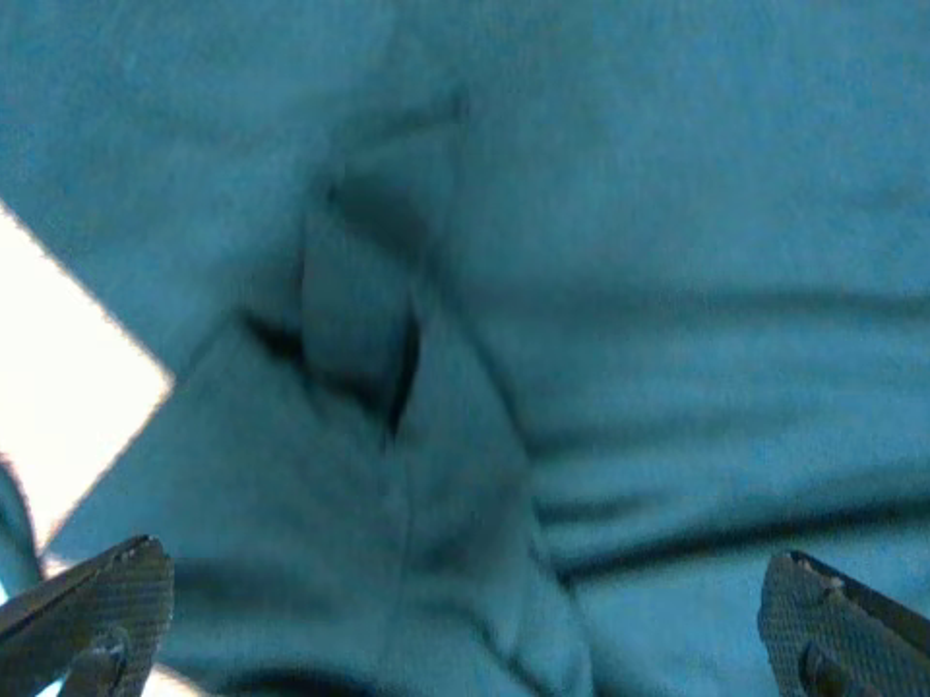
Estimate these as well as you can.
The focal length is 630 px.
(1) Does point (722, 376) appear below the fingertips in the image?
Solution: no
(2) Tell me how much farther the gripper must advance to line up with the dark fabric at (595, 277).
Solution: about 163 mm
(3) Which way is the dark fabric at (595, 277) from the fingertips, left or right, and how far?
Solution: right 49 mm
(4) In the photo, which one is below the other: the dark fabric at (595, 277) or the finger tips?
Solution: the finger tips
